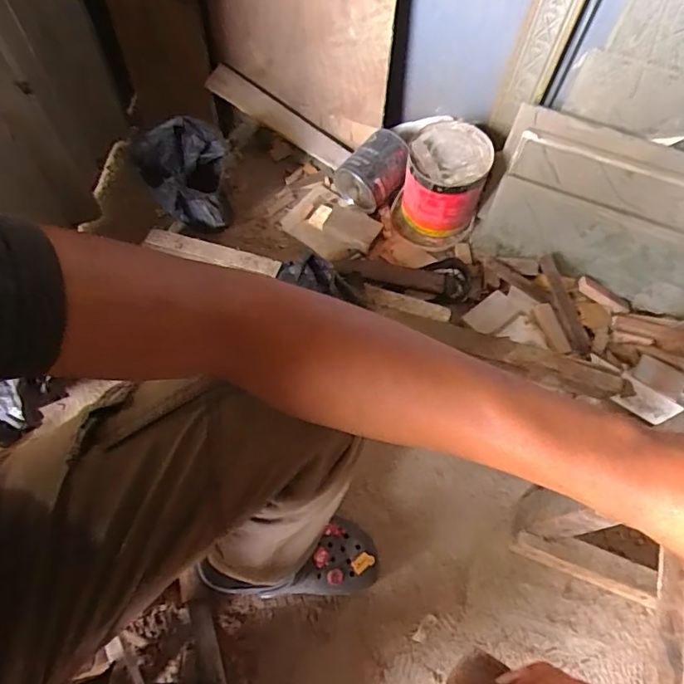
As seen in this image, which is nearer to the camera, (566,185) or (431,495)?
(431,495)

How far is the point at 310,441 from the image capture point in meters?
0.344

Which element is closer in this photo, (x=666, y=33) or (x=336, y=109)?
(x=666, y=33)

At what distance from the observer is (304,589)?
2.294ft

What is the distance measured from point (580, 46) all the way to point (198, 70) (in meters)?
0.730

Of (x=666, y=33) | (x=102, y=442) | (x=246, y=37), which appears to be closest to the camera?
(x=102, y=442)

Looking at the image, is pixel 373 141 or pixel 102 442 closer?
pixel 102 442

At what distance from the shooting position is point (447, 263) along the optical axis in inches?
38.32

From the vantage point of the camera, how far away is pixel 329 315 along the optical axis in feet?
0.964

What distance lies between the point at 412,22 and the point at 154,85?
584mm

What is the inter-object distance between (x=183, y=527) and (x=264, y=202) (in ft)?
2.588

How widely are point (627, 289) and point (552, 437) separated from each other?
78.8 cm

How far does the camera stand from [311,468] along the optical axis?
35.7 cm

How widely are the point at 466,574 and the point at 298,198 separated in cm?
76.0

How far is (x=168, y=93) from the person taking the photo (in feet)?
3.688

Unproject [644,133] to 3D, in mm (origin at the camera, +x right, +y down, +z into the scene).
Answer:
(514, -355, 860)

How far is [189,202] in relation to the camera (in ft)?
2.805

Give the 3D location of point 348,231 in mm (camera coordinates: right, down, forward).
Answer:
(12, -215, 983)

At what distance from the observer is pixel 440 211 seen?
3.086 ft

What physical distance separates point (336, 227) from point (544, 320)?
1.411 feet

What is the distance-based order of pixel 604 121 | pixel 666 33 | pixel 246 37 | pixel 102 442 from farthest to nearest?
pixel 246 37, pixel 604 121, pixel 666 33, pixel 102 442

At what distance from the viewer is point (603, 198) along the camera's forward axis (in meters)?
0.907

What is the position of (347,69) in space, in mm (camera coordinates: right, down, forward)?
(10, -527, 978)
